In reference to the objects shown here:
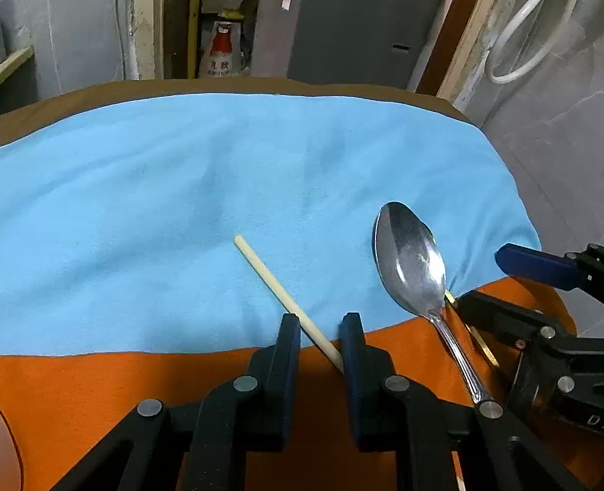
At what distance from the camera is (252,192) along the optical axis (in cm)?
15.0

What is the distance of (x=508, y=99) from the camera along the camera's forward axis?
618 millimetres

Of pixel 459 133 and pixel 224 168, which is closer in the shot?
pixel 224 168

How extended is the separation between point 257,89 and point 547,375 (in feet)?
0.728

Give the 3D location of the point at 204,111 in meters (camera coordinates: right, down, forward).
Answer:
(-0.057, -0.077, 0.163)

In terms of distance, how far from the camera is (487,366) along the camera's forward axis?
0.129 meters

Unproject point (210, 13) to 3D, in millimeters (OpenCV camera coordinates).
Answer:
(-493, -1199, 1245)

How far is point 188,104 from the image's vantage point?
0.537 ft

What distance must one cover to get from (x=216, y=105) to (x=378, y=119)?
10.6 cm

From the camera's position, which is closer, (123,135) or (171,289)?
(171,289)

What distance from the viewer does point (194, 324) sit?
0.115m

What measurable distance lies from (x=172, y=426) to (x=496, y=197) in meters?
0.230

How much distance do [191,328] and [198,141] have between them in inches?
3.82

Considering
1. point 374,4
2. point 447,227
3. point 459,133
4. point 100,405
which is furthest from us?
point 374,4

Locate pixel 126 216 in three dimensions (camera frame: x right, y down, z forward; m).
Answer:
(-0.080, -0.013, 0.127)

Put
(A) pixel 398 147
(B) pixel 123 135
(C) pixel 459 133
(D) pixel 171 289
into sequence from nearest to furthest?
1. (D) pixel 171 289
2. (B) pixel 123 135
3. (A) pixel 398 147
4. (C) pixel 459 133

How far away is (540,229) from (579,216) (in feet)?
0.403

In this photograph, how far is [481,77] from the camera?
1.978 ft

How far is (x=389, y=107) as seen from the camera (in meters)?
0.203

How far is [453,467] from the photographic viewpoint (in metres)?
0.046

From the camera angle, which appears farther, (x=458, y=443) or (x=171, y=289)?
(x=171, y=289)

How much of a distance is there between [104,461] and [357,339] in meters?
0.086

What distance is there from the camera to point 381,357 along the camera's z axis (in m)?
0.093
